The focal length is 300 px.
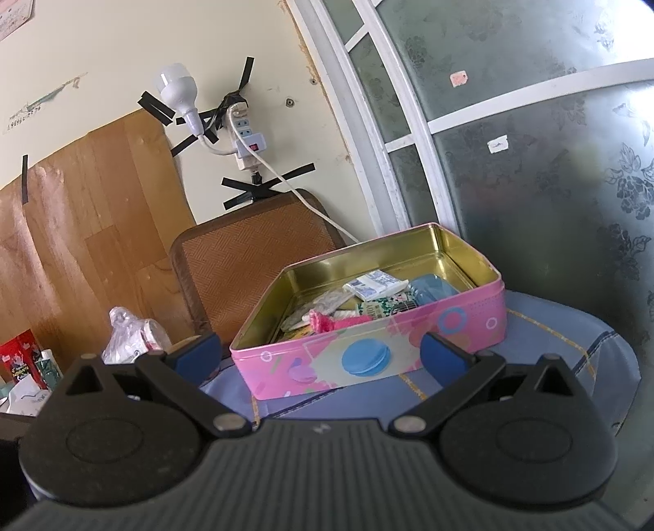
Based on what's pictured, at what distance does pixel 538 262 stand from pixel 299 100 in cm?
61.0

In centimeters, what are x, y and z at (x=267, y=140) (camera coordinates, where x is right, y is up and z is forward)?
(-11.0, 27.1, 64.5)

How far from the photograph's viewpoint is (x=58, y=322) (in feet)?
1.66

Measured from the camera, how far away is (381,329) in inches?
10.29

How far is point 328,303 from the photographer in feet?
1.41

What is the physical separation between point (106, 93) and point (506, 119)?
0.79m

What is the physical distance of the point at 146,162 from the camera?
0.55 meters

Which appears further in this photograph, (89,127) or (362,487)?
(89,127)

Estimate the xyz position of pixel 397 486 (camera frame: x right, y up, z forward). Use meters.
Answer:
(0.013, -0.037, 0.039)

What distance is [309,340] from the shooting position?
0.899ft

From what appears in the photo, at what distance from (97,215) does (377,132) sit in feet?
2.13

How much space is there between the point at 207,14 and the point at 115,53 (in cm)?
25.3

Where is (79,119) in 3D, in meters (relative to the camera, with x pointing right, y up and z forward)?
(-0.545, 0.325, 0.483)

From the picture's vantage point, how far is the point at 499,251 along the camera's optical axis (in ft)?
1.41

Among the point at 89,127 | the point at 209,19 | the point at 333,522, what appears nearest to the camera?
the point at 333,522

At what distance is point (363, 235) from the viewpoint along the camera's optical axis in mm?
743

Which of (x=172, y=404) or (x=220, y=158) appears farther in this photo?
(x=220, y=158)

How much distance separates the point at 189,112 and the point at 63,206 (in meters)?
0.35

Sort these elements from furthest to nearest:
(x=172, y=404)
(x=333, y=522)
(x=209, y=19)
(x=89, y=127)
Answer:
1. (x=209, y=19)
2. (x=89, y=127)
3. (x=172, y=404)
4. (x=333, y=522)

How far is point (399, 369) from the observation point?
0.27 metres

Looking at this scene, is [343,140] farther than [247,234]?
Yes

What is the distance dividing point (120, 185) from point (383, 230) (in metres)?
0.61

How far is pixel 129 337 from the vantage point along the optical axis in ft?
1.63
